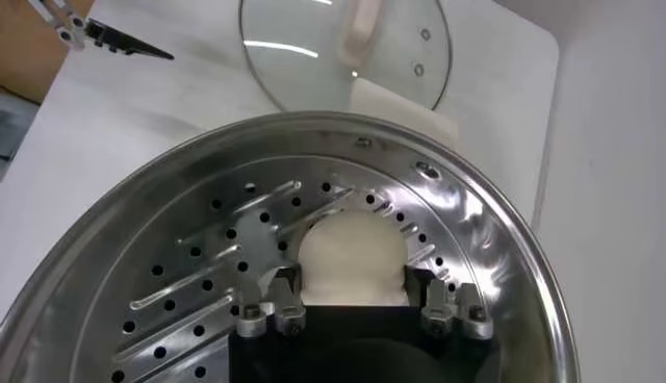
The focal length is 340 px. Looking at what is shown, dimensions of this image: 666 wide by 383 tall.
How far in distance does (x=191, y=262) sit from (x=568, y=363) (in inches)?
9.52

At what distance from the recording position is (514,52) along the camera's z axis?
0.512 metres

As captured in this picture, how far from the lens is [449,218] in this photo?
250mm

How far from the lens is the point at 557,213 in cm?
45.5

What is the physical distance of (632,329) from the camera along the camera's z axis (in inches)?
13.02

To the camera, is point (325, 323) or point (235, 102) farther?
point (235, 102)

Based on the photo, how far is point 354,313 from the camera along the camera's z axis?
0.159 m

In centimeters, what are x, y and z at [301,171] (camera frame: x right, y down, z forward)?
(-2.6, -1.6, 24.5)

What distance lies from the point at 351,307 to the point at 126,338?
143 mm

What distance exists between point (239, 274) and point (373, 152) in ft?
0.395

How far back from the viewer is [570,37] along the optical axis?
534mm

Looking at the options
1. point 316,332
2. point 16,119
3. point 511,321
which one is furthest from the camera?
point 16,119

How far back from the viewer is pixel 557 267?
1.406ft

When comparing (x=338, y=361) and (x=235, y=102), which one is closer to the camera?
(x=338, y=361)

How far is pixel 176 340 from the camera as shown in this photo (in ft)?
0.691

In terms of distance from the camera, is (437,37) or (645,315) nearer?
(645,315)

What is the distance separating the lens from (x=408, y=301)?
22.5 centimetres

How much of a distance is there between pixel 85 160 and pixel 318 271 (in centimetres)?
28.1

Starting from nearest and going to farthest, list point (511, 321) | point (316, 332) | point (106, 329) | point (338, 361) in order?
point (338, 361) < point (316, 332) < point (106, 329) < point (511, 321)

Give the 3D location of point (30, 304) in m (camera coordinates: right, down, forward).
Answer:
(-0.126, 0.046, 0.140)

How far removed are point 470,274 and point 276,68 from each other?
0.312 m

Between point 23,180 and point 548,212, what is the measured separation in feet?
2.016

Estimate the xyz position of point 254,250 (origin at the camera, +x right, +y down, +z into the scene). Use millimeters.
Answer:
(-56, 39, 231)
